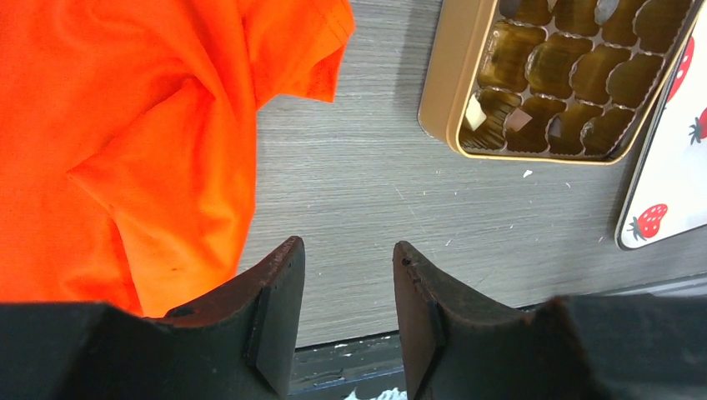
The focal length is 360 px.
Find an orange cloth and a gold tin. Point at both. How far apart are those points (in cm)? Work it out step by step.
Orange cloth: pixel (138, 79), depth ~ 20.5 cm
Gold tin: pixel (568, 62), depth ~ 25.8 cm
Gap in the image plane ~ 28.1 cm
Depth gap = 25.8 - 20.5 = 5.3 cm
Total distance = sqrt(gap in the image plane**2 + depth gap**2) = sqrt(28.1**2 + 5.3**2) = 28.6 cm
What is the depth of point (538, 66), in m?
0.26
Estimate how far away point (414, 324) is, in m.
0.09
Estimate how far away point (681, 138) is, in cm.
41.1
